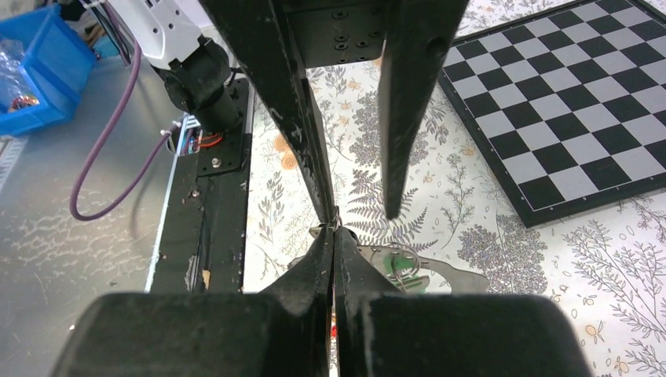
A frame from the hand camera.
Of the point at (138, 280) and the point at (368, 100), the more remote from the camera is the point at (368, 100).
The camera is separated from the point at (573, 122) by 404 mm.
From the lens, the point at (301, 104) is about 125 mm away.
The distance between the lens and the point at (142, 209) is 495 mm.
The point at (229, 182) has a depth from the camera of 489 mm.
